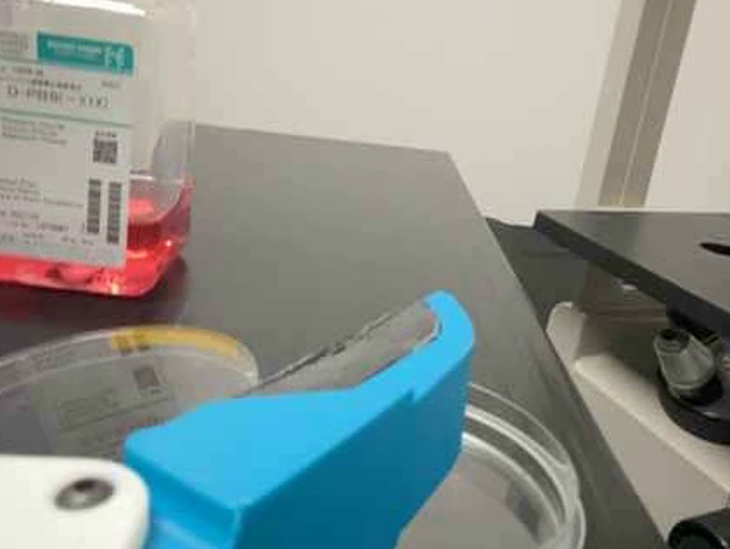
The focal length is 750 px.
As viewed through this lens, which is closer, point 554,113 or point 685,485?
point 685,485

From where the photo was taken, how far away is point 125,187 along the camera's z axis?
0.297 m

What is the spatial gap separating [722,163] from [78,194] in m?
1.029

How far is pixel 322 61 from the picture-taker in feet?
3.521

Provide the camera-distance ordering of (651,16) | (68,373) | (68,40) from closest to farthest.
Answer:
(68,373)
(68,40)
(651,16)

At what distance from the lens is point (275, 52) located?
3.523ft

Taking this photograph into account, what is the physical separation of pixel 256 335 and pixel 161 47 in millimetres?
119

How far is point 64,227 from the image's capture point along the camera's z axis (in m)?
0.303

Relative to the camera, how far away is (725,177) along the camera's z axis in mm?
1105

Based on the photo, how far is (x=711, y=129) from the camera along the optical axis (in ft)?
3.540

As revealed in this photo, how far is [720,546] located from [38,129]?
32.5 centimetres

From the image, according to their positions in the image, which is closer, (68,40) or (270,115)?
(68,40)

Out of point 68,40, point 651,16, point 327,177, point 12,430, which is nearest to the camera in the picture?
point 12,430

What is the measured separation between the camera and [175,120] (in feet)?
1.048

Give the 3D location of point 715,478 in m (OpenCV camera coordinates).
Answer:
(0.165, 0.096, 0.368)

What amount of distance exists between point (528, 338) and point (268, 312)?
0.365 feet

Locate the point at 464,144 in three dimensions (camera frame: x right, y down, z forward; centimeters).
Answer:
(14.8, -19.3, 110.6)

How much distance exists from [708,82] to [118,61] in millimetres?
986

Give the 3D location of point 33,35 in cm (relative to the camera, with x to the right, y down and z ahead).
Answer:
(-12.3, -8.9, 27.7)

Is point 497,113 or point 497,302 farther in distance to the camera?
point 497,113

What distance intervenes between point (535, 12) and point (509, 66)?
0.080m

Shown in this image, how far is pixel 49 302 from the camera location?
305 mm

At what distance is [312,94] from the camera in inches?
42.97
